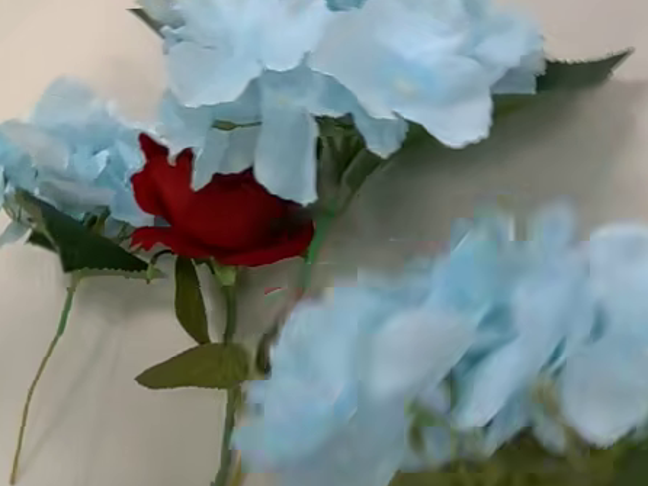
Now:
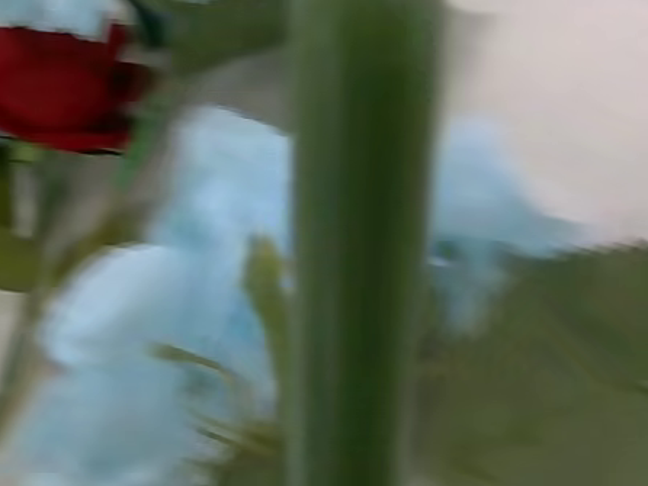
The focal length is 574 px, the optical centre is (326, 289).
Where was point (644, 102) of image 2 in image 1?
out of view
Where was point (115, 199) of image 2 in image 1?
[285, 287]
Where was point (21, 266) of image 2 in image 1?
[226, 369]
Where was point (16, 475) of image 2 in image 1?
out of view
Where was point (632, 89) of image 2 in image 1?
out of view
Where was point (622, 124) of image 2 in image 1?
out of view
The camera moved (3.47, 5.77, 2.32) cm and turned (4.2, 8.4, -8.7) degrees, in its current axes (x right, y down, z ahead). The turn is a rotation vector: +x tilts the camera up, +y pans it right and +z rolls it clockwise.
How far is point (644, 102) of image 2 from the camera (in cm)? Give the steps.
Match in image 1: out of view, so can't triangulate
Estimated depth ≈ 18.7 cm
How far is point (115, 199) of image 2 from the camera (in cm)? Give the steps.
Match in image 1: (285, 287)
Lens distortion: small
Corrected for the turn = (285, 287) rotated by (-4.2, -8.4, 8.7) degrees = (197, 317)
Parallax in y = 317 − 199 = 118 px
Pixels from centre = 317 − 289 = 28 px
Depth = (focal length × move down − pixels from centre × move ahead) / parallax = (574 × 5.77 − 28 × 2.32) / 118 = (3311.98 − 64.96) / 118 = 3247.02 / 118 = 27.5 cm
